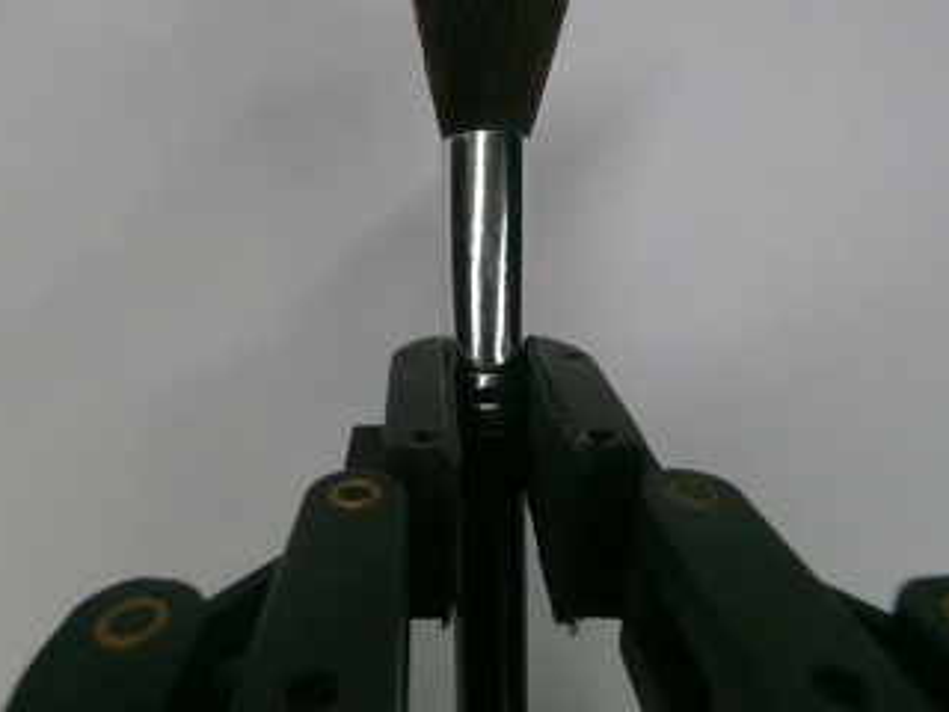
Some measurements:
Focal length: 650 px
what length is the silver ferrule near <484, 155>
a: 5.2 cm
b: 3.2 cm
b
